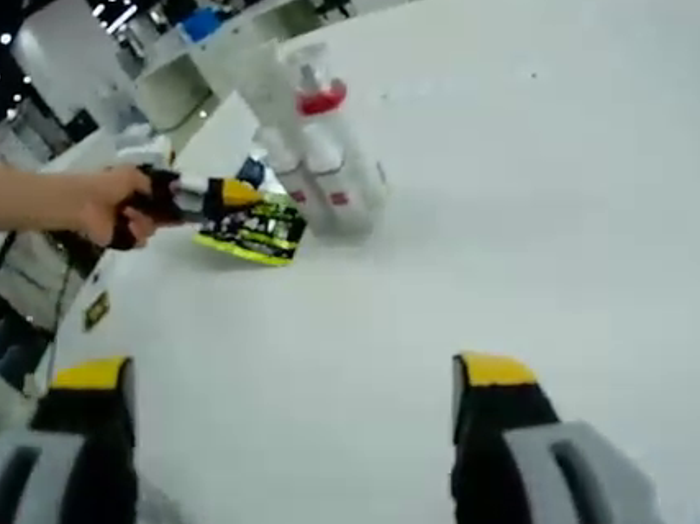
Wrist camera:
What's the 3D distance the spot at (x=123, y=153) to the white table at (x=556, y=195)? Reply in plain English.
Best guess: 44.9 cm.
What is the distance between the camera and the white table at (x=556, y=195)? Reply in plain English.
About 26.3 cm.
Does the spot at (x=271, y=203) appear closer to the camera than the bottles at (x=327, y=154) in this picture? Yes or no?
No
How far would I have to move to get from the bottles at (x=327, y=154) to the spot at (x=351, y=69) in a straight line? Reply in plain English.
About 42.2 cm apart.
What's the camera depth reading for the spot at (x=200, y=293)? Reply in plain English.
35.8 cm from the camera.
what is distance of the spot at (x=425, y=388) to the camera
Reply in plain English.
The depth is 22.1 cm.
Along the camera's optical axis, how much farther is the spot at (x=123, y=153) than the spot at (x=384, y=329)? Reply in plain English.
Just about 5.3 cm.
